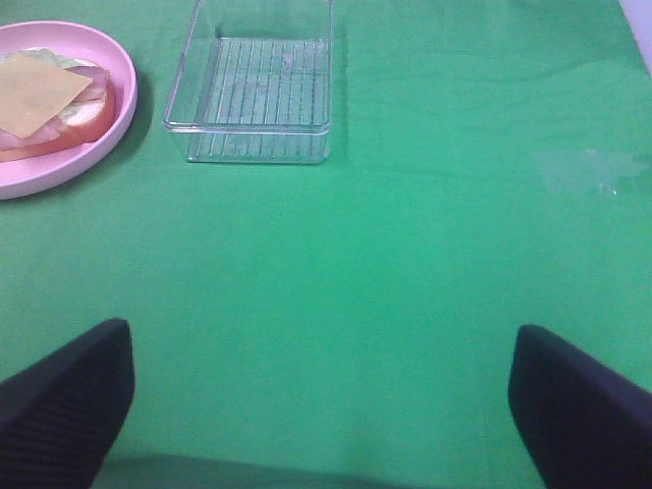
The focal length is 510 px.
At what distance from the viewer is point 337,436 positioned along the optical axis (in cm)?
30.6

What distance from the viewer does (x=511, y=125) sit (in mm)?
458

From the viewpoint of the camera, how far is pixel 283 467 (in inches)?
11.66

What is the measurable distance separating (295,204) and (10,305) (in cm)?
21.1

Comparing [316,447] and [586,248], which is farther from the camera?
[586,248]

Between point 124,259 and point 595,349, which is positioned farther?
point 124,259

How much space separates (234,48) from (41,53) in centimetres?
17.5

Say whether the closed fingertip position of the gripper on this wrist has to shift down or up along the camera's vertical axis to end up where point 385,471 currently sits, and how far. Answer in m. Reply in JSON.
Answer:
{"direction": "down", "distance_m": 0.110}

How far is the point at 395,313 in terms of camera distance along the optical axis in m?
0.351

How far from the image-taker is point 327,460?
0.978 ft

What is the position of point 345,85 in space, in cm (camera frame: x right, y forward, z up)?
(1.9, 48.8, 13.5)

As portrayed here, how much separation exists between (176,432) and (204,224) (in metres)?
0.151

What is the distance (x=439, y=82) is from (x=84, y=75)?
32.4 cm

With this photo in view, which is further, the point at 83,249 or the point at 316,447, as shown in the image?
the point at 83,249

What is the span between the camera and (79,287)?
36.0 cm

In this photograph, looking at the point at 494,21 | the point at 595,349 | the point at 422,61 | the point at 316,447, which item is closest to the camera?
the point at 316,447

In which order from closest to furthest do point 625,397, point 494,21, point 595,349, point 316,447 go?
point 625,397 → point 316,447 → point 595,349 → point 494,21

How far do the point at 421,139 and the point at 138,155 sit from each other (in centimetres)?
24.4

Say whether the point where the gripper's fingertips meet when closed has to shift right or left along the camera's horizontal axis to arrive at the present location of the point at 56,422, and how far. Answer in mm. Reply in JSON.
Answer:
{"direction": "left", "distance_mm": 46}

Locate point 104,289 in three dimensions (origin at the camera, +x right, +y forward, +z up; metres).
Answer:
(-0.156, 0.360, -0.045)

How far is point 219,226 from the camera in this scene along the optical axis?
392mm

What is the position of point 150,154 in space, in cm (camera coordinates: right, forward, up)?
(-14.9, 43.4, 6.1)

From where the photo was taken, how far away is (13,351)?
0.333m

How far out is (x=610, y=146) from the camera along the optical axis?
0.445 meters

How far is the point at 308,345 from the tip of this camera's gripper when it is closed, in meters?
0.222

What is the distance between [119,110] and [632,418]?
0.455 m

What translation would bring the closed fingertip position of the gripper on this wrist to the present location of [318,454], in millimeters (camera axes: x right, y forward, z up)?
(-5, 179, -102)
